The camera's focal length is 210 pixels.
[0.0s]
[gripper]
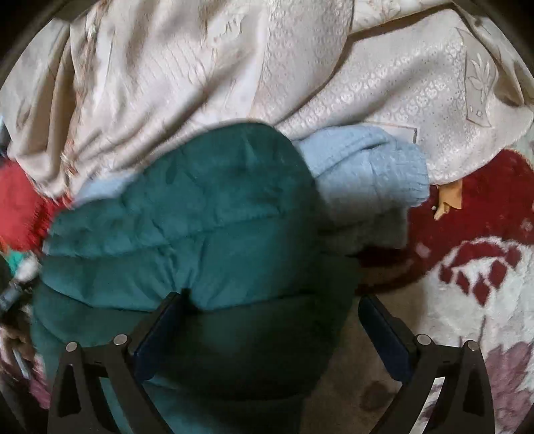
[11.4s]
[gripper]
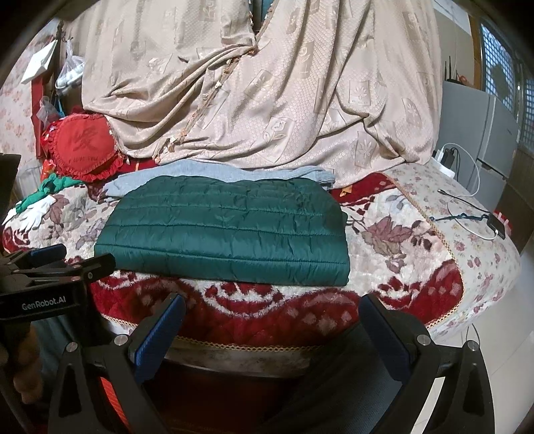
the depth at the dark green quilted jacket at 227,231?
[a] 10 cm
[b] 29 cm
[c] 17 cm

b

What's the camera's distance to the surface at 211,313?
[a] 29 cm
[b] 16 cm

a

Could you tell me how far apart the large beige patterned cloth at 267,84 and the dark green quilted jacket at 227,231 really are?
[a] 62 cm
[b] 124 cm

a

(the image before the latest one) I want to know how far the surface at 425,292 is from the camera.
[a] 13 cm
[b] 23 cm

a

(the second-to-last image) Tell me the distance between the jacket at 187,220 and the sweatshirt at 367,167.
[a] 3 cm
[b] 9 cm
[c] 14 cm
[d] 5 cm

c

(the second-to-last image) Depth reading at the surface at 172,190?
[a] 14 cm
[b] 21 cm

a

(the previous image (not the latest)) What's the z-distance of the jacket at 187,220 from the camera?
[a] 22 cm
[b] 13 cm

b

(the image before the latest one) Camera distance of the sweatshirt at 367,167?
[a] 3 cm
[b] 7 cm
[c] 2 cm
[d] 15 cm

d

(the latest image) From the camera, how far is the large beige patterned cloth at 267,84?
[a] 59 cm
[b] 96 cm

a

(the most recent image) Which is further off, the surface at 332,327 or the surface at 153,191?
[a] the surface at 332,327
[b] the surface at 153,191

b

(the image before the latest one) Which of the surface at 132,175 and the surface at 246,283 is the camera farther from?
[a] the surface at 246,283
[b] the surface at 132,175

b

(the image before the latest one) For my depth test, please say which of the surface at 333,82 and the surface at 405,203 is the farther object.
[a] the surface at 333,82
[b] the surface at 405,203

a

